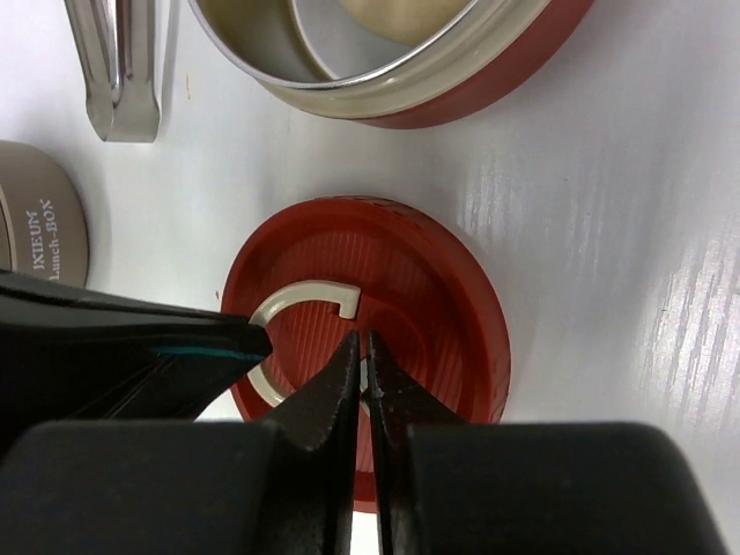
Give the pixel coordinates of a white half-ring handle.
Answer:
(303,293)

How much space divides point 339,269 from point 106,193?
169 mm

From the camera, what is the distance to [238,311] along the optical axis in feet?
0.60

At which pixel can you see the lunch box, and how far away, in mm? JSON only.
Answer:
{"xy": [486, 69], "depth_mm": 103}

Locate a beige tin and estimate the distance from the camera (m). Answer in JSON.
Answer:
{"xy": [35, 231], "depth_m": 0.234}

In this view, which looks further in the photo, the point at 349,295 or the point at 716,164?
the point at 349,295

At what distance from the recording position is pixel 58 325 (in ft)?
0.35

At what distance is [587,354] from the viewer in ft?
0.44

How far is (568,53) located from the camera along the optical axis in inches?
5.01

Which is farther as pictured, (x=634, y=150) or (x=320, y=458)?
(x=634, y=150)

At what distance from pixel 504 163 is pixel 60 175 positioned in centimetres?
25.0

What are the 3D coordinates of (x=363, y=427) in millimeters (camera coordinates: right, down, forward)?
(-1, 31, 93)

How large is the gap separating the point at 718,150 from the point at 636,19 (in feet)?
0.13

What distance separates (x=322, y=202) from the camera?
0.15 meters

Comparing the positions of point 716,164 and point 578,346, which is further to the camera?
point 578,346

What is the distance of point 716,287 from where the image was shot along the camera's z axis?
117mm

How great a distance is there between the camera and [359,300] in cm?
15.4

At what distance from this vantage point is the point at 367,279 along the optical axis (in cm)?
15.3

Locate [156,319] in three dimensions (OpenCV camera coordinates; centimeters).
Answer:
(-6.1, 1.2, 13.0)

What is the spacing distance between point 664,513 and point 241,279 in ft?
0.54
